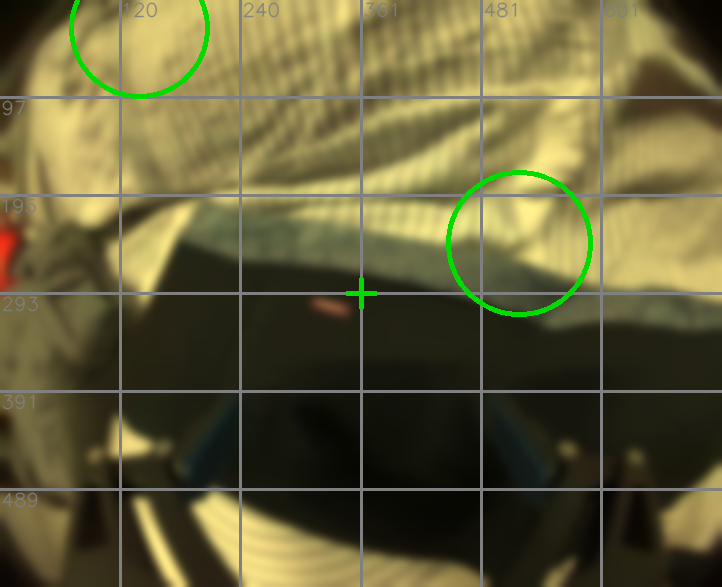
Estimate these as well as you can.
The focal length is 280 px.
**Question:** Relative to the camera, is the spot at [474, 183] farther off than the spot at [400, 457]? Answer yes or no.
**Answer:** yes

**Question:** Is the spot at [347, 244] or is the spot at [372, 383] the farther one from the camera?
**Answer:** the spot at [347, 244]

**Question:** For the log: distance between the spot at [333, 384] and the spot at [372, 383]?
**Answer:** 22 millimeters

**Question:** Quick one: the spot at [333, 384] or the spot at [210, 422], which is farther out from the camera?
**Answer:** the spot at [333, 384]

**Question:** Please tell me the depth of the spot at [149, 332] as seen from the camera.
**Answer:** 175 millimeters

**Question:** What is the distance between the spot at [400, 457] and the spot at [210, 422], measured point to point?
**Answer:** 105 millimeters

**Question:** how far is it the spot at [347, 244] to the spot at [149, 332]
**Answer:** 175 millimeters

